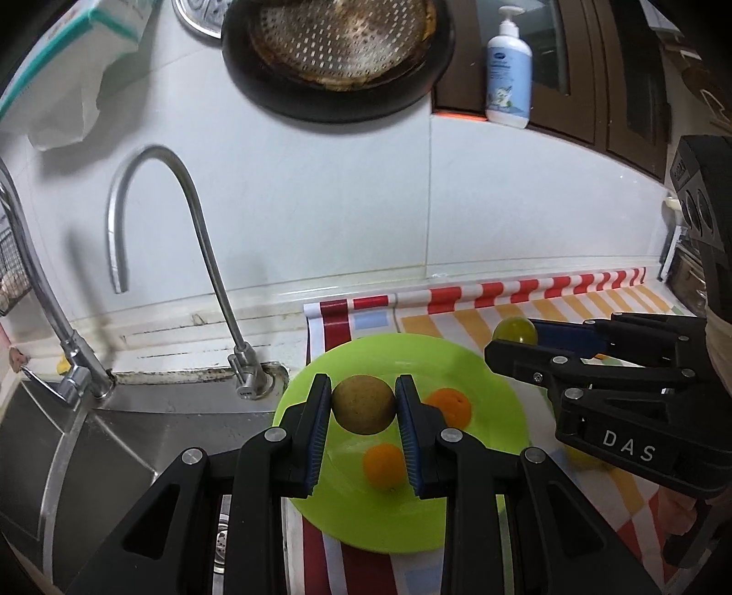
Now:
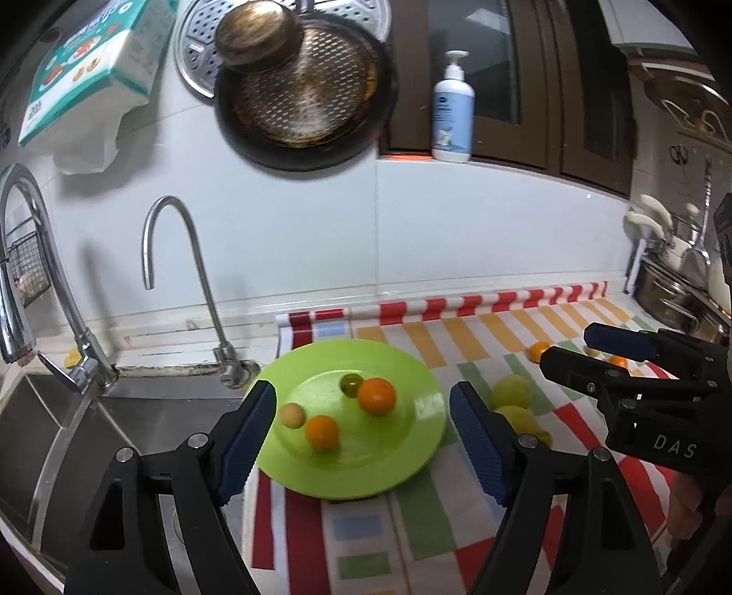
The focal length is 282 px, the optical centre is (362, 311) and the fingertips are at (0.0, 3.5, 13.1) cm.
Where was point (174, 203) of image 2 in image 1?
[164, 157]
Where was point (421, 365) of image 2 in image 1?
[483, 361]
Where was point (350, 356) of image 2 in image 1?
[403, 353]
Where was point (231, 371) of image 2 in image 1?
[251, 380]
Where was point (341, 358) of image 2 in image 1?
[393, 356]
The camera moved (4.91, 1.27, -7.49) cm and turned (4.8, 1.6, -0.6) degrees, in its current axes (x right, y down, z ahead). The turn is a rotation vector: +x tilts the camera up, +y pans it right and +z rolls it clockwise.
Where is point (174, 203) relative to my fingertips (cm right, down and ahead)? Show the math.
In image 1: (164, 157)
Lens distortion: too large to triangulate
Estimated depth ≈ 19.7 cm
Right of the camera ≈ -16.9 cm
Down from the camera ≈ -9.7 cm
From the fingertips = (right, down, depth) − fingertips = (-16.9, -9.7, 19.7) − (0.0, 3.5, 13.1) = (-16.9, -13.2, 6.6) cm
Between the fingers? no
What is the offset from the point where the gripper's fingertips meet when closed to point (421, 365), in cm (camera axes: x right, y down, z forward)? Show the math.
In image 1: (483, 361)
Lens distortion: too large to triangulate
Estimated depth ≈ 33.0 cm
Right of the camera ≈ 7.1 cm
Down from the camera ≈ 6.5 cm
From the fingertips = (right, down, depth) − fingertips = (7.1, 6.5, 33.0) − (0.0, 3.5, 13.1) = (7.1, 3.0, 19.9) cm
Between the fingers? no
